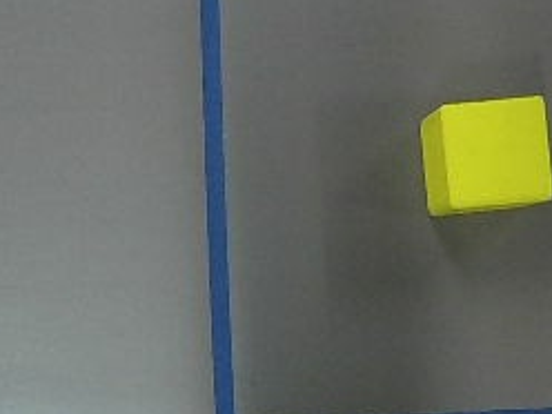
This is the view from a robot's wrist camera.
- grip width for the yellow cube: 2.3 inches.
